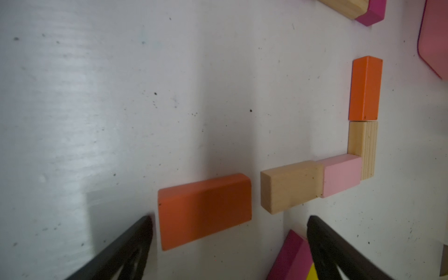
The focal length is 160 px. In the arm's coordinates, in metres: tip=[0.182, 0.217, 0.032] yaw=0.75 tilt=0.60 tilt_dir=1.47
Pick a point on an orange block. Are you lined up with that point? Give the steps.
Orange block: pixel (201, 208)
Where the gripper would land if lowered vertically: (220, 218)
Gap right in the picture ≈ -0.013 m
Gap up in the picture ≈ 0.009 m
Picture right, in the arm's axes = (cos(yaw), sin(yaw)) = (cos(0.75), sin(0.75)) = (0.732, 0.682)
Picture up, in the arm's axes = (-sin(yaw), cos(yaw)) = (-0.682, 0.732)
Move = gap right × picture right + gap up × picture up = -0.013 × (0.732, 0.682) + 0.009 × (-0.682, 0.732) = (-0.016, -0.002) m
Target = tip + move = (0.182, 0.217) + (-0.016, -0.002) = (0.166, 0.215) m
Distance to move = √((-0.016)² + (-0.002)²) = 0.016 m
Lined up (within 0.02 m)? 0.016 < 0.02, so yes
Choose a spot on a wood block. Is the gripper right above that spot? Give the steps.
Wood block: pixel (293, 183)
Where the gripper would land if lowered vertically: (220, 218)
Gap right in the picture ≈ 0.065 m
Gap up in the picture ≈ 0.014 m
Picture right, in the arm's axes = (cos(yaw), sin(yaw)) = (cos(0.75), sin(0.75)) = (0.732, 0.682)
Picture up, in the arm's axes = (-sin(yaw), cos(yaw)) = (-0.682, 0.732)
Move = gap right × picture right + gap up × picture up = 0.065 × (0.732, 0.682) + 0.014 × (-0.682, 0.732) = (0.038, 0.055) m
Target = tip + move = (0.182, 0.217) + (0.038, 0.055) = (0.220, 0.272) m
Distance to move = √(0.038² + 0.055²) = 0.067 m
Lined up (within 0.02 m)? 0.067 ≥ 0.02, so no
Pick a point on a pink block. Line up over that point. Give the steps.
Pink block: pixel (343, 167)
Where the gripper would land if lowered vertically: (220, 218)
Gap right in the picture ≈ 0.132 m
Gap up in the picture ≈ 0.020 m
Picture right, in the arm's axes = (cos(yaw), sin(yaw)) = (cos(0.75), sin(0.75)) = (0.732, 0.682)
Picture up, in the arm's axes = (-sin(yaw), cos(yaw)) = (-0.682, 0.732)
Move = gap right × picture right + gap up × picture up = 0.132 × (0.732, 0.682) + 0.020 × (-0.682, 0.732) = (0.083, 0.105) m
Target = tip + move = (0.182, 0.217) + (0.083, 0.105) = (0.265, 0.322) m
Distance to move = √(0.083² + 0.105²) = 0.134 m
Lined up to begin with (within 0.02 m)? 0.134 ≥ 0.02, so no
